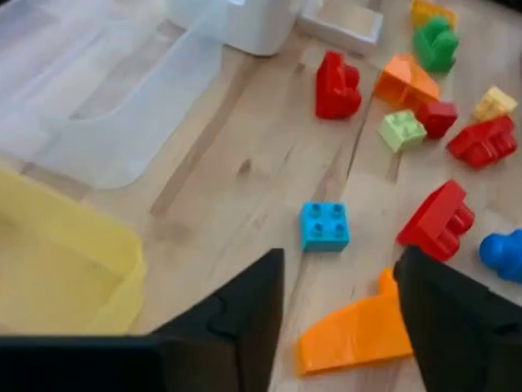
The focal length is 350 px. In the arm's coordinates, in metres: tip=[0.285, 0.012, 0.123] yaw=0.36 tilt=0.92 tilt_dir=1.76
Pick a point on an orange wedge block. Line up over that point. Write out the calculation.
Orange wedge block: at (358, 329)
Going straight down, the gripper lands at: (280, 341)
Error right in the image ≈ 0.043 m
Error up in the image ≈ 0.003 m
Image right, in the arm's axes = (cos(yaw), sin(yaw)) = (cos(0.36), sin(0.36)) = (0.936, 0.352)
Image up, in the arm's axes = (-sin(yaw), cos(yaw)) = (-0.352, 0.936)
Move = error right * image right + error up * image up = 0.043 * (0.936, 0.352) + 0.003 * (-0.352, 0.936) = (0.039, 0.018) m
New position = tip + move = (0.285, 0.012) + (0.039, 0.018) = (0.324, 0.030) m
Distance to move = sqrt(0.039^2 + 0.018^2) = 0.043 m
Already lined up (within 0.02 m)? 0.043 >= 0.02, so no
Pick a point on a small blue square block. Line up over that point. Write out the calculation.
Small blue square block: at (324, 225)
Going straight down, the gripper lands at: (280, 341)
Error right in the image ≈ 0.027 m
Error up in the image ≈ 0.077 m
Image right, in the arm's axes = (cos(yaw), sin(yaw)) = (cos(0.36), sin(0.36)) = (0.936, 0.352)
Image up, in the arm's axes = (-sin(yaw), cos(yaw)) = (-0.352, 0.936)
Move = error right * image right + error up * image up = 0.027 * (0.936, 0.352) + 0.077 * (-0.352, 0.936) = (-0.002, 0.082) m
New position = tip + move = (0.285, 0.012) + (-0.002, 0.082) = (0.283, 0.094) m
Distance to move = sqrt((-0.002)^2 + 0.082^2) = 0.082 m
Already lined up (within 0.02 m)? 0.082 >= 0.02, so no
